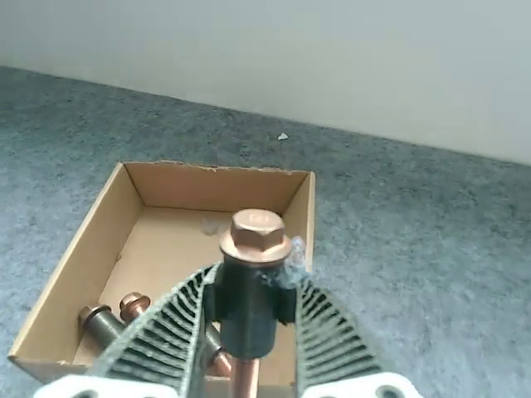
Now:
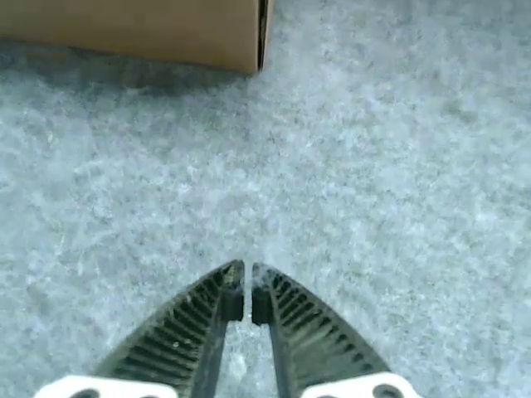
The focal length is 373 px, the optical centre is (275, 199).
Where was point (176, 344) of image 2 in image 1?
on the gripper
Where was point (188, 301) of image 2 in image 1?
on the gripper
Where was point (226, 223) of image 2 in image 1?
out of view
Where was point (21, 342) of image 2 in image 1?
out of view
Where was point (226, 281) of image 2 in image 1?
on the gripper
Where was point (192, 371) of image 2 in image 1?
on the gripper
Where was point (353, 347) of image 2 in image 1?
on the gripper
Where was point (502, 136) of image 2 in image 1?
out of view
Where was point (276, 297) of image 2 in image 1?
on the gripper
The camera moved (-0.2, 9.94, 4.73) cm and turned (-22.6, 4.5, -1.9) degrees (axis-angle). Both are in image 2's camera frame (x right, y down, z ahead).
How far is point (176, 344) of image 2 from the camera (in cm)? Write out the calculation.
Same point in image 1: it moves with the camera, so can't triangulate
Depth by eye ≈ 8.8 cm
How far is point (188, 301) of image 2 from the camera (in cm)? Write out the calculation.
Same point in image 1: it moves with the camera, so can't triangulate
Depth by eye ≈ 10.4 cm
